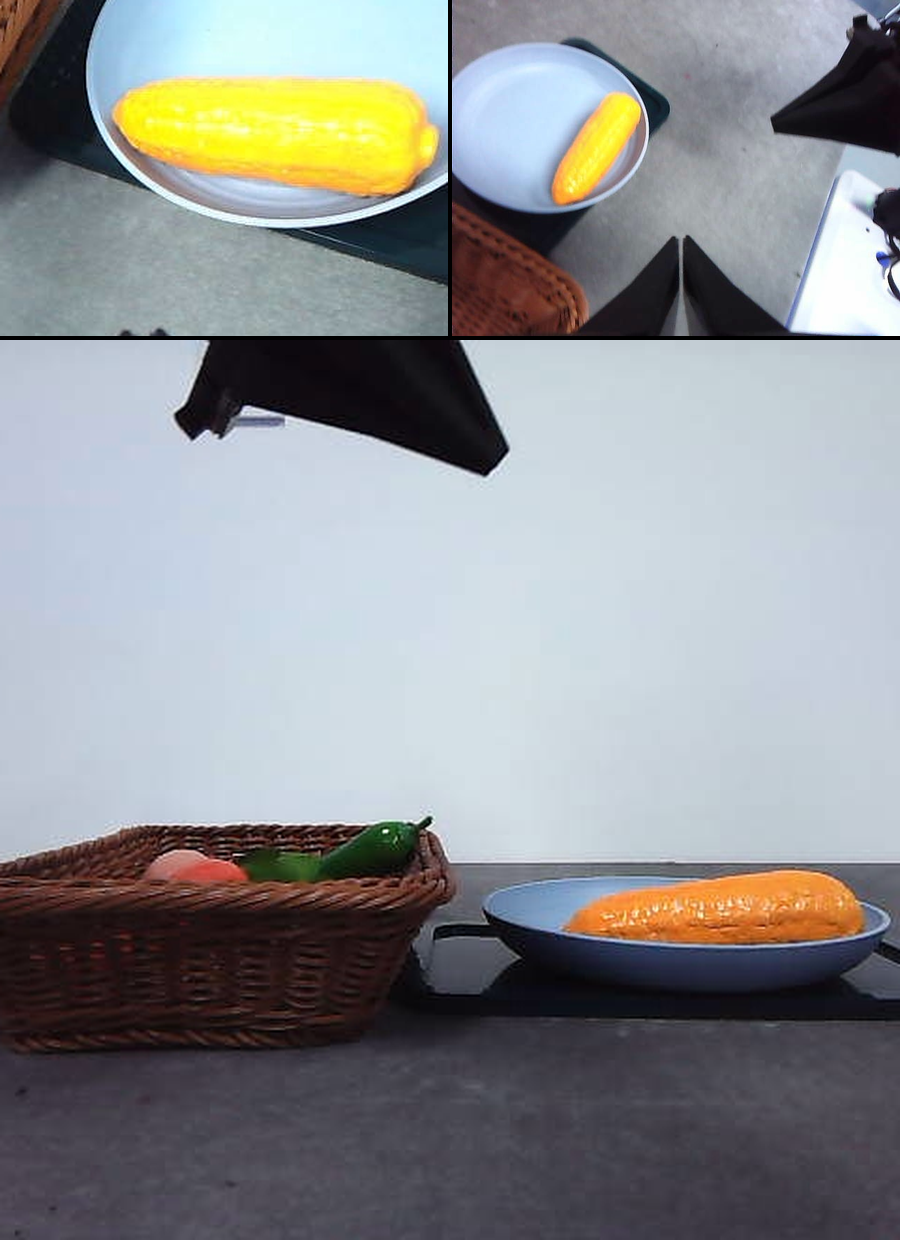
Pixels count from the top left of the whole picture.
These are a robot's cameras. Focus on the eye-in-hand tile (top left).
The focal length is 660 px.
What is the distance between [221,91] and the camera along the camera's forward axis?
285 mm

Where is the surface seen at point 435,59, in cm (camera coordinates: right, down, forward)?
(9.5, -4.9, 31.8)

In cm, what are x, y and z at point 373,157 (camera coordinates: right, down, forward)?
(5.5, -0.4, 25.7)

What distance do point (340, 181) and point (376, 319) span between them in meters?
0.06

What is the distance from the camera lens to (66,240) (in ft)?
1.01

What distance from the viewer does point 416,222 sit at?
0.29 meters

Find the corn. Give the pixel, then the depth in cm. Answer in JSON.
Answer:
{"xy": [275, 135], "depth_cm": 26.9}

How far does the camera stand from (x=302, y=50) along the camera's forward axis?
13.24 inches

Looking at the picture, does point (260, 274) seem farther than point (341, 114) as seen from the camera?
Yes

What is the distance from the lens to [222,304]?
0.28m

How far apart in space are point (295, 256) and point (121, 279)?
7.8cm

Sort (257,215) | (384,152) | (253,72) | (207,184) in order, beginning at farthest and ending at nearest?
(253,72), (207,184), (257,215), (384,152)

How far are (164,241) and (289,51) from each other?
115mm

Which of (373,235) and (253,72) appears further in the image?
(253,72)

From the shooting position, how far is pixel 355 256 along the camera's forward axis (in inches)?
11.23

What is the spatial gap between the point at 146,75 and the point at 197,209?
90 millimetres

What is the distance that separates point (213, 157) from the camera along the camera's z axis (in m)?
0.28

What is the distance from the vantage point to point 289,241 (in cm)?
29.4
